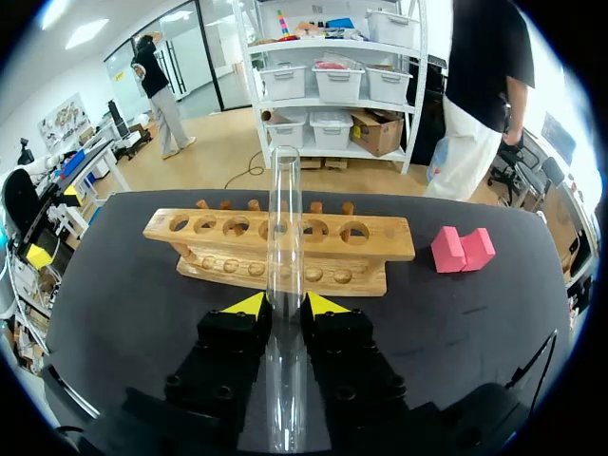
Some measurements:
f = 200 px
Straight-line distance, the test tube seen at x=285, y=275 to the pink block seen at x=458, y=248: 0.201 metres.
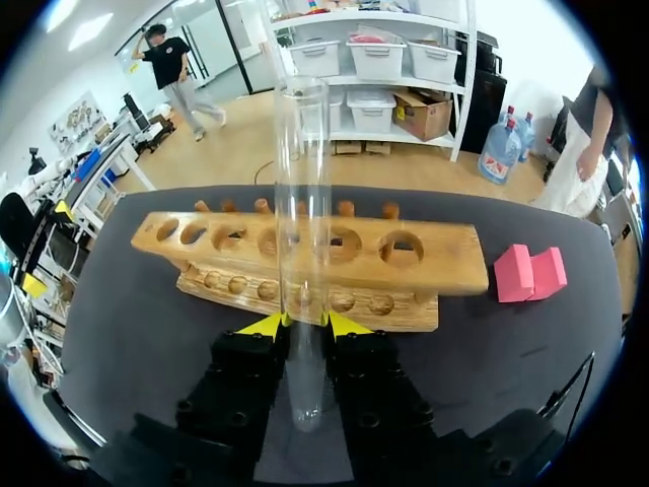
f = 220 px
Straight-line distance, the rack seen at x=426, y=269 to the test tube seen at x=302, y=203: 0.063 metres.
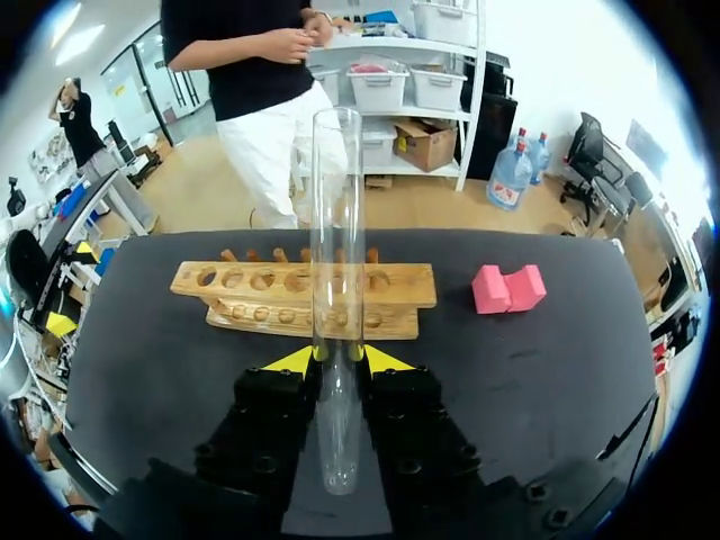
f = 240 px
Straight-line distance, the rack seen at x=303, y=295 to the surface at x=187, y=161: 3.275 metres.
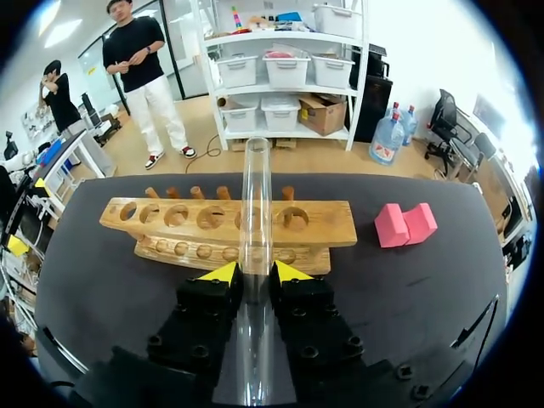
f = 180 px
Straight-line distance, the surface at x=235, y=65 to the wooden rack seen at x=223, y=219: 1.258 metres.
